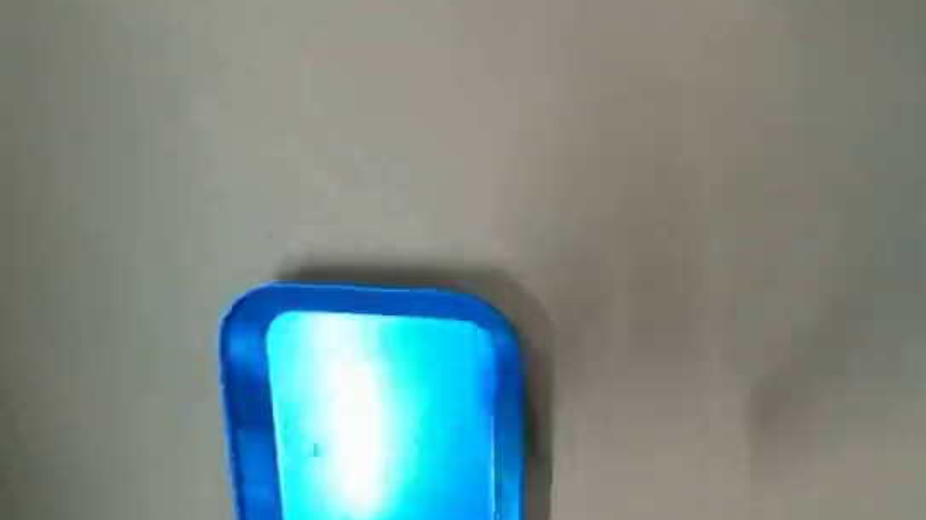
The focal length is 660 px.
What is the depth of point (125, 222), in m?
0.202
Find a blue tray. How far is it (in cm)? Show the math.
Location: (372, 401)
Edges: (230, 454), (522, 459)
Apparent span = sqrt((522 - 230)**2 + (459 - 454)**2) = 292 px
Real span ~ 9.3 cm
Depth = focal length * real span / apparent span = 660 * 9.3 / 292 = 21.0 cm
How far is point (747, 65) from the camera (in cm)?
16.9
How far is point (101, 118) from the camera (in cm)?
19.4
